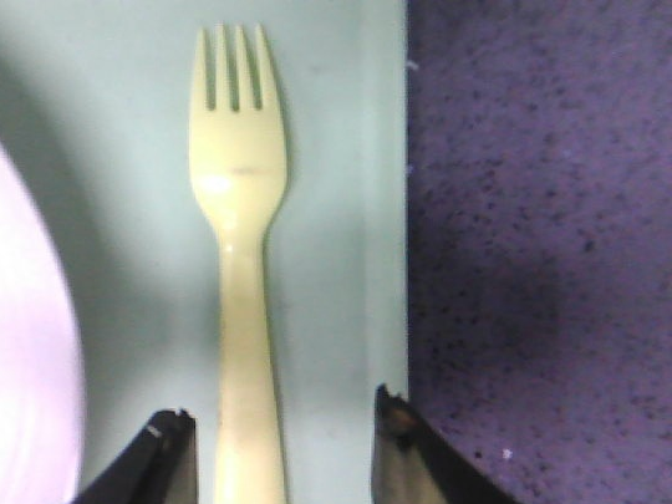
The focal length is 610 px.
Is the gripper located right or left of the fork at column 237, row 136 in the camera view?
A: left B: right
B

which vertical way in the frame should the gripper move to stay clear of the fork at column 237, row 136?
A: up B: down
B

